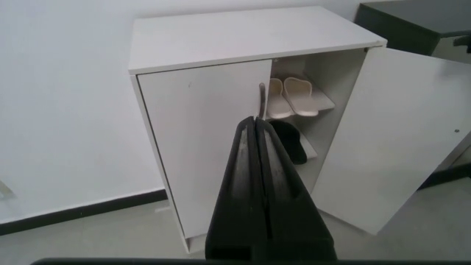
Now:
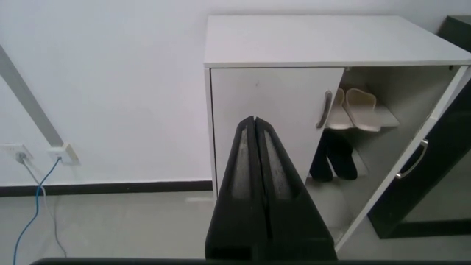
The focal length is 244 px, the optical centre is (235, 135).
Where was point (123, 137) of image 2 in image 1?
[64, 159]
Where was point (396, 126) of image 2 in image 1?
[332, 108]
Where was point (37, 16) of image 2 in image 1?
out of view
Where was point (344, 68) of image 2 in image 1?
[272, 59]
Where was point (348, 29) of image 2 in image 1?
[274, 21]
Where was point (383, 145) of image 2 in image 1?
[324, 127]
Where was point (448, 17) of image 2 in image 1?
[361, 4]
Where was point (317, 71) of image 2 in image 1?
[246, 65]
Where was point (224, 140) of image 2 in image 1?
[168, 146]
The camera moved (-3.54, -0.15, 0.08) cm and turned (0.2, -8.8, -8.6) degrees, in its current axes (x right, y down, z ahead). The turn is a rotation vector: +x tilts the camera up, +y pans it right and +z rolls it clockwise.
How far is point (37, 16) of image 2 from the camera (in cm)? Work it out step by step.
Same point in image 1: out of view, so can't triangulate
Estimated depth: about 52.9 cm
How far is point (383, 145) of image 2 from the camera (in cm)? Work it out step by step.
Same point in image 1: (324, 127)
Lens distortion: small
Without the rotation = (324, 127) rotated by (-0.2, 8.8, 8.6) degrees = (369, 145)
Parallax in x = 369 - 383 = -14 px
Pixels from centre = 369 - 235 = 134 px
Depth = (focal length * move right - pixels from centre * move ahead) / parallax = (244 * (-3.54) - 134 * 0.08) / (-14) = (-863.76 - 10.72) / (-14) = -874.48 / (-14) = 62.5 cm
